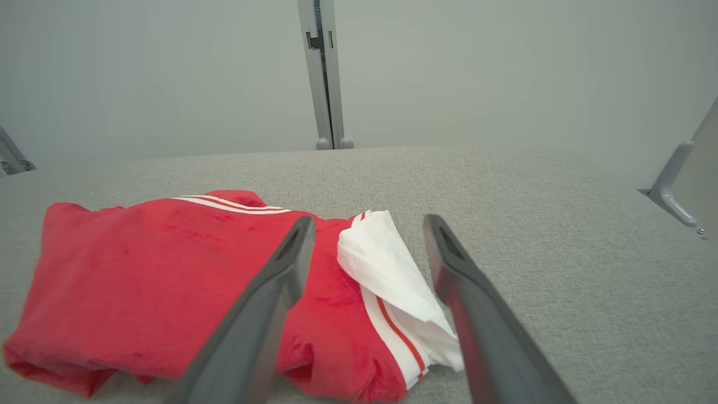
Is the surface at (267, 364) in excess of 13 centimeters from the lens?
no

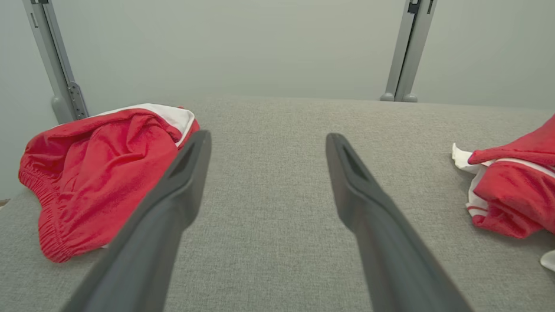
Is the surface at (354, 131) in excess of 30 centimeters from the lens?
yes

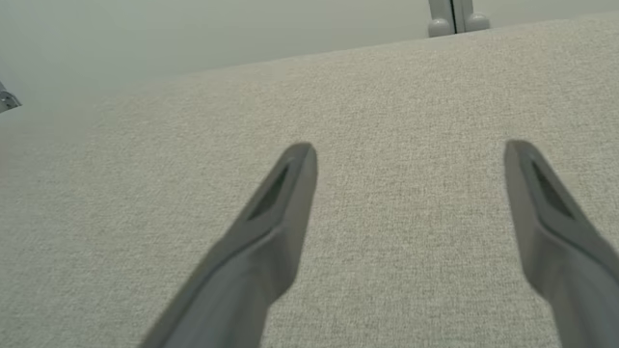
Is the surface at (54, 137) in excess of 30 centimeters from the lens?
yes

